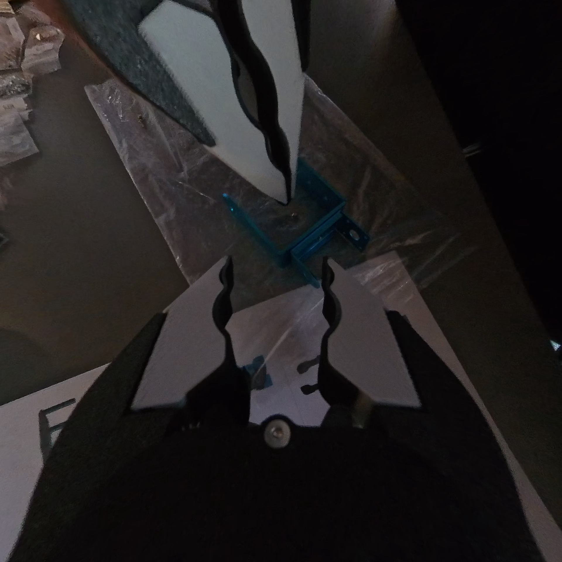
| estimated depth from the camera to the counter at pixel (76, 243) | 17.8 cm |
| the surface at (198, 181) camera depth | 18.8 cm |
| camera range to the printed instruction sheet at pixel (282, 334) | 15.3 cm |
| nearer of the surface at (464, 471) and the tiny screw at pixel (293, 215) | The surface at (464, 471) |
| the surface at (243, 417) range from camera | 14.0 cm |
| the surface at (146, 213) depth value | 18.2 cm |
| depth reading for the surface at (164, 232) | 17.7 cm |
